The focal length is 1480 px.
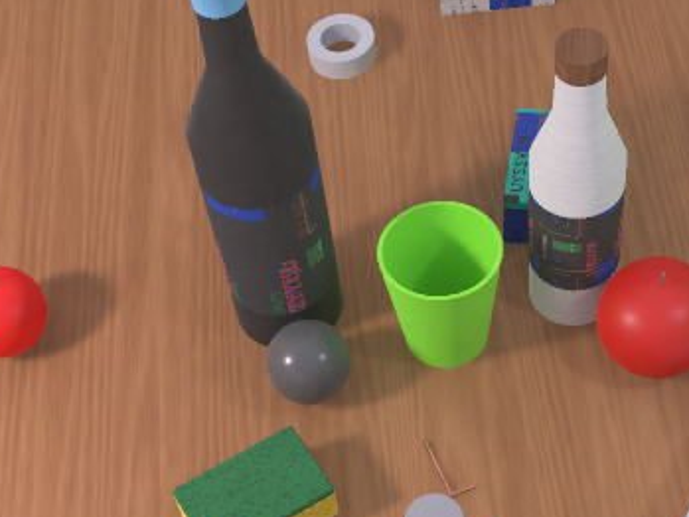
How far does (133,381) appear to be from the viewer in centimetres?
101.3

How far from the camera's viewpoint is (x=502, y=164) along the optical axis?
43.26 inches

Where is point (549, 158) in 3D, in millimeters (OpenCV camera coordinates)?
(123, -60, 893)

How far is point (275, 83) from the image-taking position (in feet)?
2.826

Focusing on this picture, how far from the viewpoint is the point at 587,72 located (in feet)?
2.743

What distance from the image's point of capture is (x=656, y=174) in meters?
1.078

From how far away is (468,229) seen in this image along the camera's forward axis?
3.172 ft

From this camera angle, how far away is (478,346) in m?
0.986

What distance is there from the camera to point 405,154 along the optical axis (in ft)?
3.657

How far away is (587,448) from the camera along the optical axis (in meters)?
0.944
